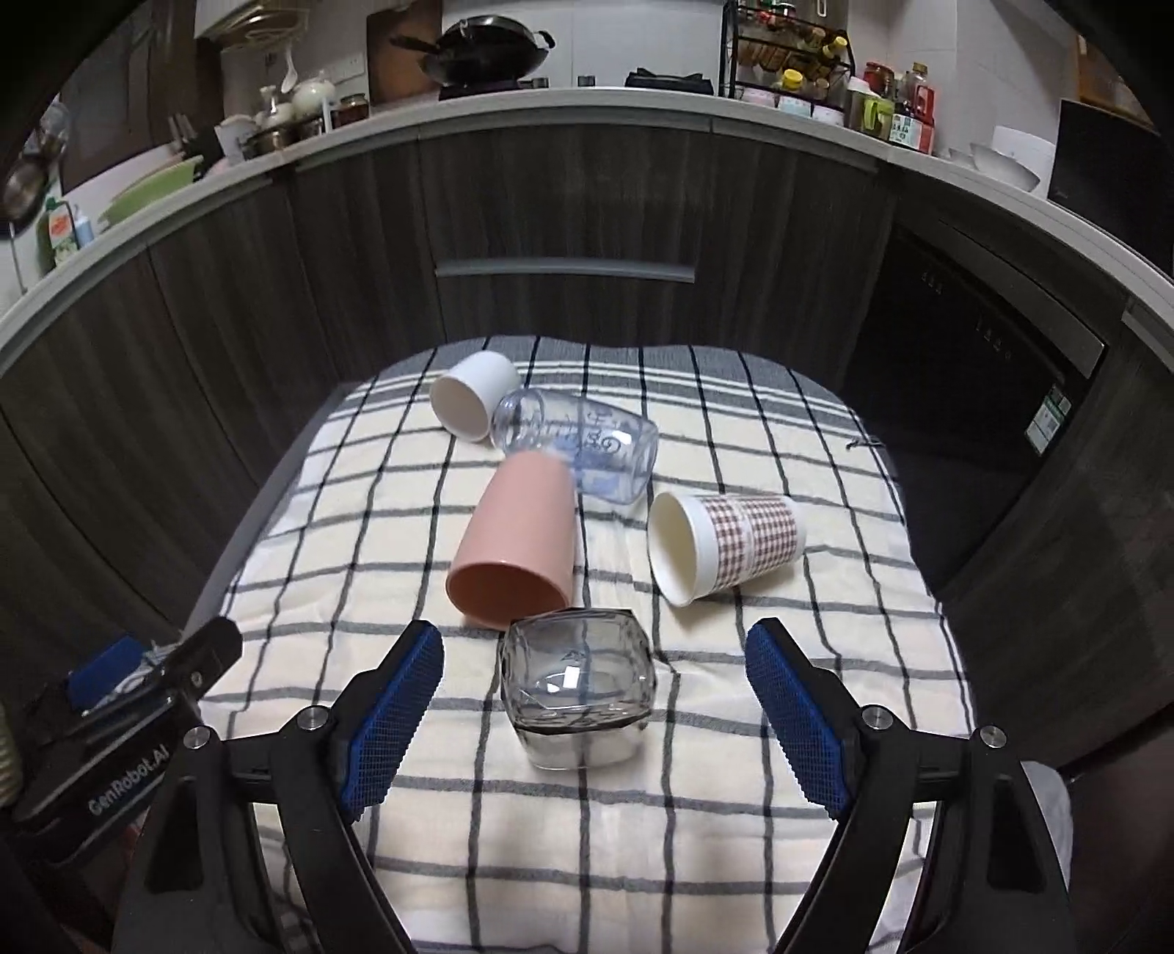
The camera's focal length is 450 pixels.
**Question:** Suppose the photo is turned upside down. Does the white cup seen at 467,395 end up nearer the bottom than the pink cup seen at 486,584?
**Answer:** yes

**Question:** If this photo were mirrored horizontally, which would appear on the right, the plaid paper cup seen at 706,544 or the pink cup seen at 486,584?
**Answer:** the pink cup

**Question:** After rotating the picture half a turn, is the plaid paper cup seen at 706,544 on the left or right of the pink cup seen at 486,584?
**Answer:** left

